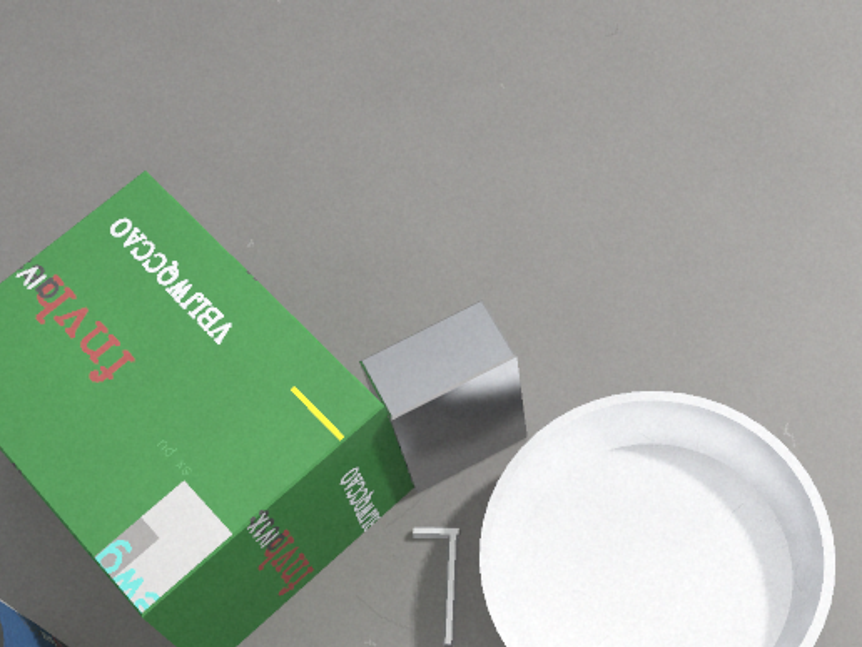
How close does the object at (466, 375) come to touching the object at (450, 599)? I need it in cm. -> 1.3
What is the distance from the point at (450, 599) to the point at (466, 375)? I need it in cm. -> 8.3
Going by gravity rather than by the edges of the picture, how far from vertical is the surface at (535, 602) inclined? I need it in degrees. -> 90
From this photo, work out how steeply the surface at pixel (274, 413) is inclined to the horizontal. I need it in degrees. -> 0
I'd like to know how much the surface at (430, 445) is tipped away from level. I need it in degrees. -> 90
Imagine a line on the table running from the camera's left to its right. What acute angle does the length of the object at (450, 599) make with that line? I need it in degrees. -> 87
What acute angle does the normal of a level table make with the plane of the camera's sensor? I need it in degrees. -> 62
